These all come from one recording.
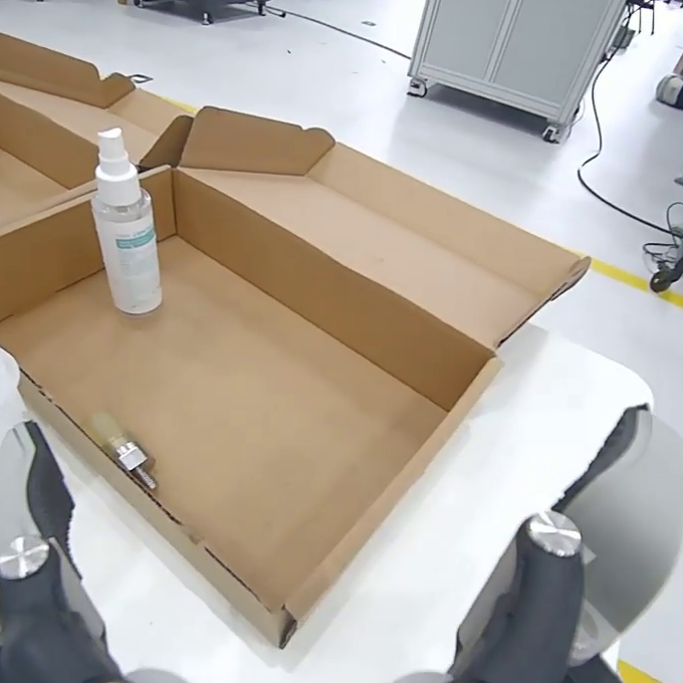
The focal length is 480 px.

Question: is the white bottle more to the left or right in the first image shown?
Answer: left

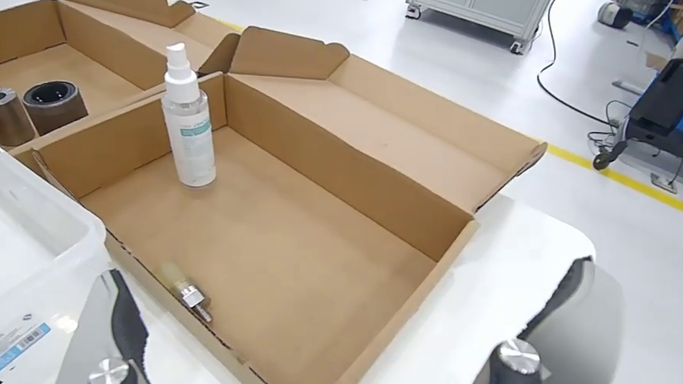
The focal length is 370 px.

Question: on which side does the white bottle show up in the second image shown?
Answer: left

